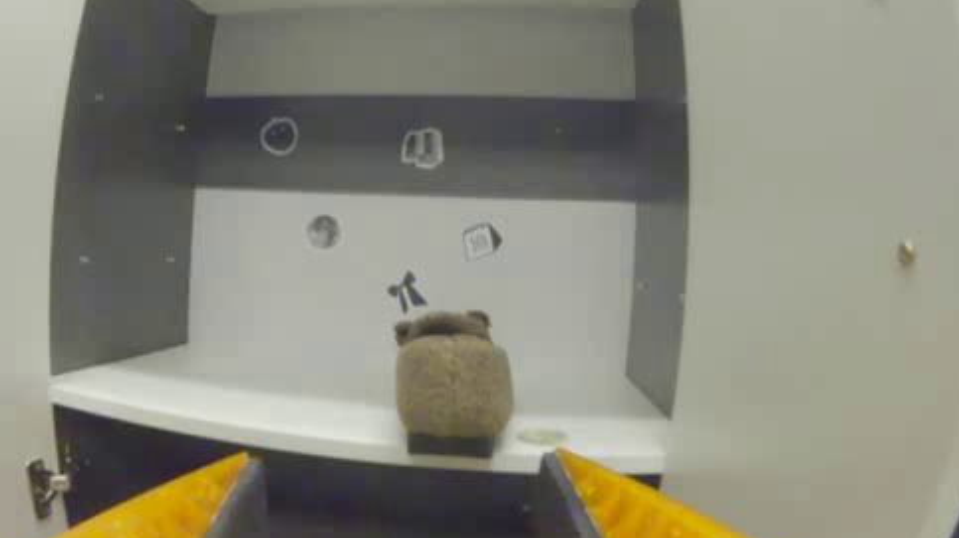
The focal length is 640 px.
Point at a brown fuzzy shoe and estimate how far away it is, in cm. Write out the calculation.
Position in the image: (455, 386)
Endpoints: (396, 384), (513, 384)
Apparent span = 513 - 396 = 117 px
Physical span ≈ 6.6 cm
Distance = focal length × physical span / apparent span = 640 × 6.6 / 117 = 36.1 cm
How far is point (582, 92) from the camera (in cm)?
63.3
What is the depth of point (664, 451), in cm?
35.7
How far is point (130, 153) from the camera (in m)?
0.560
